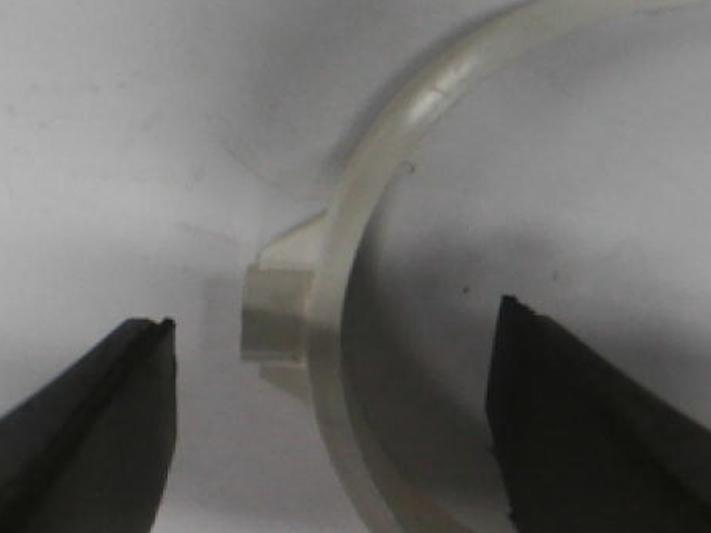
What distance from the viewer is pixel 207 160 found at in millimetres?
143

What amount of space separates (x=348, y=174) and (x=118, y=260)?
49mm

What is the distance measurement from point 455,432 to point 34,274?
0.089m

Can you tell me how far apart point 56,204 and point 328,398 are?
0.063 metres

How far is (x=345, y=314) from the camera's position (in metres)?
0.152

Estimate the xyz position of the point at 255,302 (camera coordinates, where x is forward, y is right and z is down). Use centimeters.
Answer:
(13.7, -1.8, 0.6)

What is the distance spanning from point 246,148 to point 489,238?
50mm

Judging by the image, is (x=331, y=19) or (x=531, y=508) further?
(x=331, y=19)

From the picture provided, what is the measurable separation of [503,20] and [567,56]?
0.067 feet

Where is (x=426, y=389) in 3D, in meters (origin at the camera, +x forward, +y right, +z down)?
(0.157, 0.014, 0.024)

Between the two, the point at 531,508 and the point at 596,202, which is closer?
the point at 531,508

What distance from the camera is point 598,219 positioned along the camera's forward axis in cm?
14.9

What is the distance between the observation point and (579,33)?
0.460 ft

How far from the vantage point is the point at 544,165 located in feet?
0.480

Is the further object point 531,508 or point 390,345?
point 390,345

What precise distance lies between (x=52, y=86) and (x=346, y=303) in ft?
0.228

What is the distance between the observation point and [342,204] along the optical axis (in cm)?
13.0

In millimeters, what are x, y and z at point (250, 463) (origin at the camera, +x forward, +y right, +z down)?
(159, -21, 40)

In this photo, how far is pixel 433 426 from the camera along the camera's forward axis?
15.9cm

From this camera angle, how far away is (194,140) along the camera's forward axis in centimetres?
14.2

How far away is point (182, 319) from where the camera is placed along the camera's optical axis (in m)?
0.151
